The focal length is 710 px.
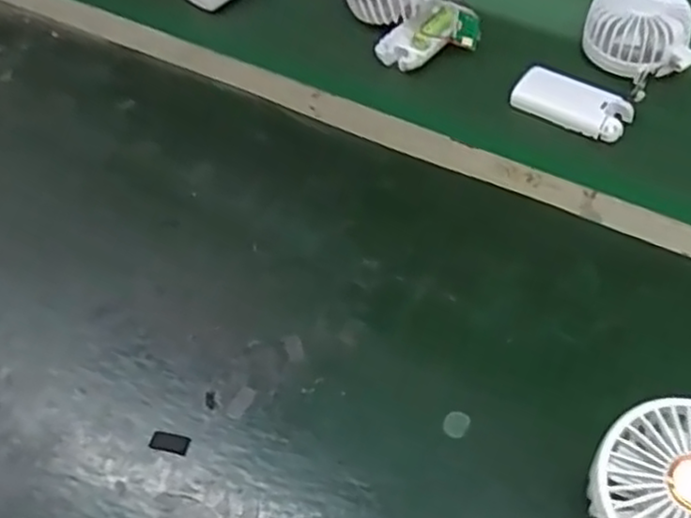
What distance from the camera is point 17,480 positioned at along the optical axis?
0.424 m

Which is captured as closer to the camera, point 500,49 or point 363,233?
point 363,233

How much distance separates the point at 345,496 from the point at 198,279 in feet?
0.620

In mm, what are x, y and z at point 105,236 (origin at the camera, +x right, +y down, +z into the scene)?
(-163, -13, 538)

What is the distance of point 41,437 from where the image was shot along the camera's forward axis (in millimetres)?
441

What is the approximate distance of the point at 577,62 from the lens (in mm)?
605

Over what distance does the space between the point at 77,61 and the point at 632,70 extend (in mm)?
450

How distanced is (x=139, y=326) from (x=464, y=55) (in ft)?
1.132

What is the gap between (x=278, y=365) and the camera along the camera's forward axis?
45.2cm

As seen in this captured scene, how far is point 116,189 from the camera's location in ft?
1.842

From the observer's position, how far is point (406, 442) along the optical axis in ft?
1.335

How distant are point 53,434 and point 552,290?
31.5 centimetres

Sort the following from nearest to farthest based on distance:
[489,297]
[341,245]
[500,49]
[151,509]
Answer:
[151,509], [489,297], [341,245], [500,49]

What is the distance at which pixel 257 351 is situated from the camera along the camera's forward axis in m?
0.462

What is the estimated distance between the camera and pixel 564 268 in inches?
18.12

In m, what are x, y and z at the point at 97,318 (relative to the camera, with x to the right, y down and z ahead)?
(-0.158, 0.041, 0.496)

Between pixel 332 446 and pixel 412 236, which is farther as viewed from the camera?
pixel 412 236

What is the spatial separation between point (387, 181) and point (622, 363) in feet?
0.713

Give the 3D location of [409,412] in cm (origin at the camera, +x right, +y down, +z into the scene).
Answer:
(3.9, 9.2, 41.7)

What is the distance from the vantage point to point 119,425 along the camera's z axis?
1.448 feet

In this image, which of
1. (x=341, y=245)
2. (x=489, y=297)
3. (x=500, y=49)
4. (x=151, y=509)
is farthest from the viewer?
(x=500, y=49)

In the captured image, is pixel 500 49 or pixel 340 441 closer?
pixel 340 441

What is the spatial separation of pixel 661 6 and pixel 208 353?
44.8cm
